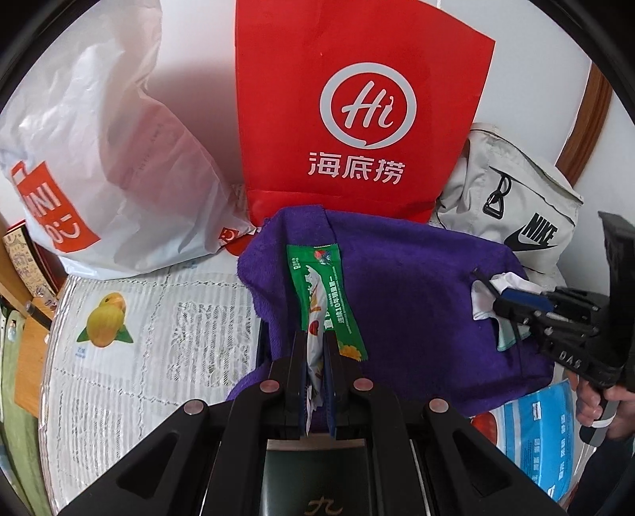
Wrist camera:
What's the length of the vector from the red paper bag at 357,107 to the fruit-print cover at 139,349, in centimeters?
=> 29.4 cm
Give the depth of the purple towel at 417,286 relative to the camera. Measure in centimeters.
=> 25.5 cm
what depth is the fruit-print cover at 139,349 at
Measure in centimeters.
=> 18.2 cm
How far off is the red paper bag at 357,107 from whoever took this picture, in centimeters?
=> 16.8 cm
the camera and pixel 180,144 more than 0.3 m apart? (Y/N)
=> N
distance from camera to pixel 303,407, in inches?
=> 2.7 in
